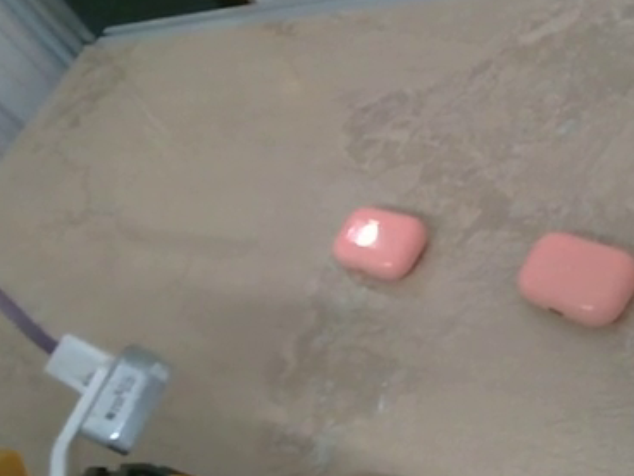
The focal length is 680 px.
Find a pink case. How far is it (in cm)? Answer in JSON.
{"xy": [584, 278], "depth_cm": 35.4}
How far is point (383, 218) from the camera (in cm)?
43.8
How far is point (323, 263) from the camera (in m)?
0.465
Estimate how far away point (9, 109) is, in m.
0.828
